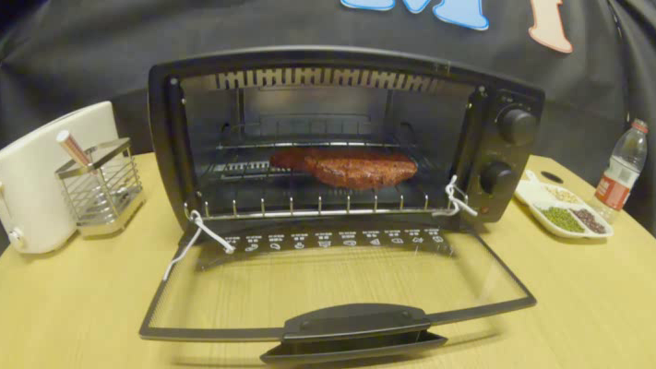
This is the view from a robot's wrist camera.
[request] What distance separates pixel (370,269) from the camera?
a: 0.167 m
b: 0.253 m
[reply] b
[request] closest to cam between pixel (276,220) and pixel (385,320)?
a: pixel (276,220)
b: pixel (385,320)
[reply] b
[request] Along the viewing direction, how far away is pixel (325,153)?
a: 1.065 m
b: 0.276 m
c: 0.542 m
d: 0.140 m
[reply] b
